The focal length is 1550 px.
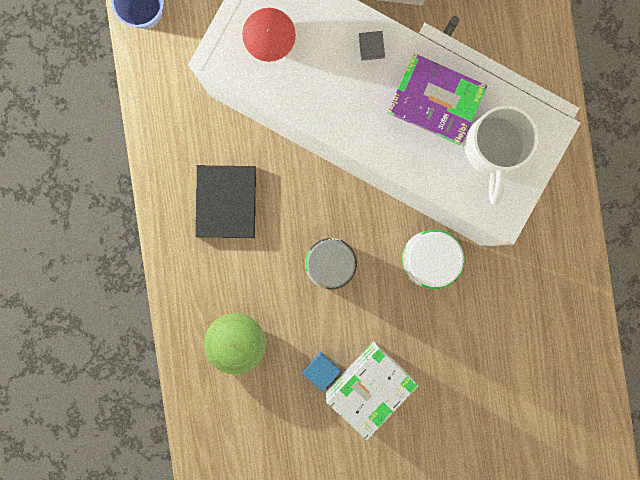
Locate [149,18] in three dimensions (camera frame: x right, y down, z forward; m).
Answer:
(-0.224, -0.291, 2.044)

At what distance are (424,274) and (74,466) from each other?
1023 millimetres

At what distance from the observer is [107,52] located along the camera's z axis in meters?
2.734

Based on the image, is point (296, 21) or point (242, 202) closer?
point (296, 21)

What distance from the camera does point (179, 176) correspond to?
204.5 cm

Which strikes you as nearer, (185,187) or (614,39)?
(185,187)

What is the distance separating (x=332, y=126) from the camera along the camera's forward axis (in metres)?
1.773

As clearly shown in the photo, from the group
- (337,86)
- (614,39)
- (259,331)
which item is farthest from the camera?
(614,39)

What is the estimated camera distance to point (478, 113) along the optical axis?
1.773 metres

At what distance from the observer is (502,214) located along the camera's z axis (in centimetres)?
177.2

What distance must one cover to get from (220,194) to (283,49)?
34.2cm

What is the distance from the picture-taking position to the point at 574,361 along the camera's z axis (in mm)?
2042

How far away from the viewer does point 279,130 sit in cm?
197.2

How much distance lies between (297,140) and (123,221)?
2.711 ft

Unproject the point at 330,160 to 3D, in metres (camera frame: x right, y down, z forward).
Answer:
(0.014, -0.103, 2.007)

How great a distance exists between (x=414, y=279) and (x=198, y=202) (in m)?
0.300

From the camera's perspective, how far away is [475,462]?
80.34 inches
